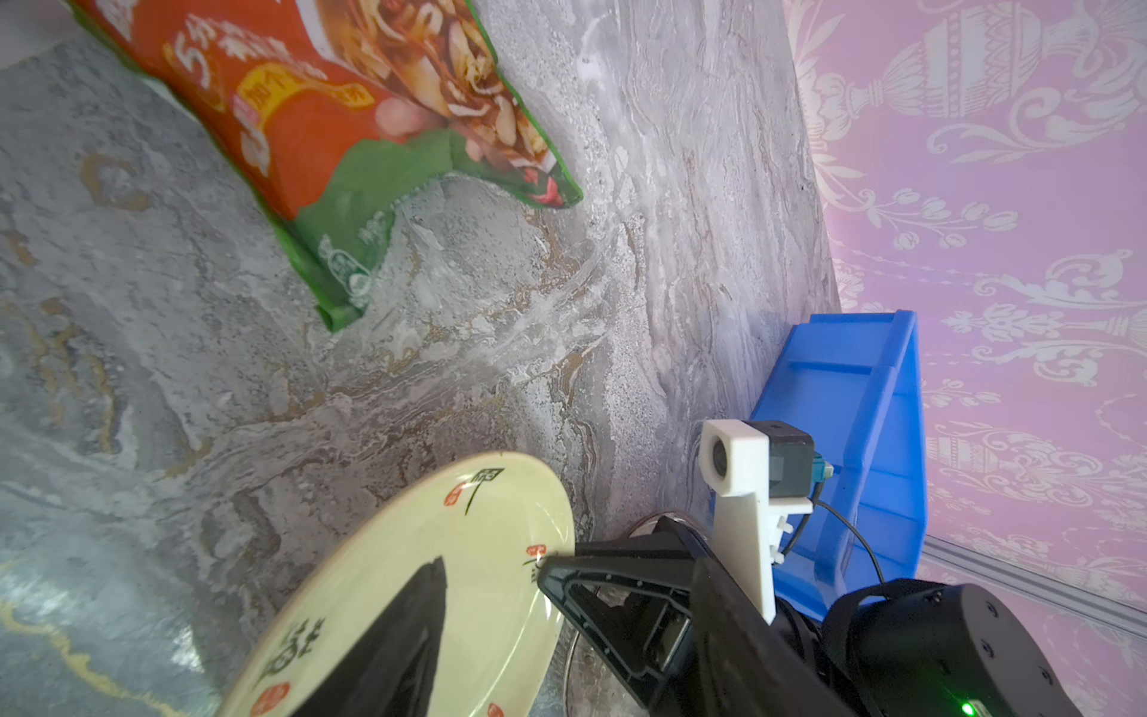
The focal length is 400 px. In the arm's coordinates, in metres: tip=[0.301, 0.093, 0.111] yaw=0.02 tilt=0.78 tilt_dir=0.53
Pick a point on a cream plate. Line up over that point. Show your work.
Cream plate: pixel (487, 516)
Spot straight below the gripper: (444, 489)
Gap right in the picture ≈ 0.025 m
Gap up in the picture ≈ -0.022 m
Picture right, in the arm's axes = (cos(yaw), sin(yaw)) = (cos(0.02), sin(0.02)) = (1.000, 0.020)
Picture up, in the arm's axes = (-sin(yaw), cos(yaw)) = (-0.020, 1.000)
Move = gap right × picture right + gap up × picture up = 0.025 × (1.000, 0.020) + (-0.022) × (-0.020, 1.000) = (0.025, -0.021) m
New position = tip + move = (0.301, 0.093) + (0.025, -0.021) = (0.326, 0.072) m
Distance to move = √(0.025² + (-0.021)²) = 0.033 m
Already lined up (within 0.02 m)? 0.033 ≥ 0.02, so no
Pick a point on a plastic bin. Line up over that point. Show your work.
Plastic bin: pixel (842, 386)
Spot straight below the gripper: (444, 489)
Gap right in the picture ≈ 0.336 m
Gap up in the picture ≈ -0.005 m, after correcting for the viewing angle (in raw pixels, the point is above the landing spot)
Picture right, in the arm's axes = (cos(yaw), sin(yaw)) = (cos(0.02), sin(0.02)) = (1.000, 0.020)
Picture up, in the arm's axes = (-sin(yaw), cos(yaw)) = (-0.020, 1.000)
Move = gap right × picture right + gap up × picture up = 0.336 × (1.000, 0.020) + (-0.005) × (-0.020, 1.000) = (0.336, 0.002) m
New position = tip + move = (0.301, 0.093) + (0.336, 0.002) = (0.637, 0.095) m
Distance to move = √(0.336² + 0.002²) = 0.336 m
Already lined up (within 0.02 m)? 0.336 ≥ 0.02, so no
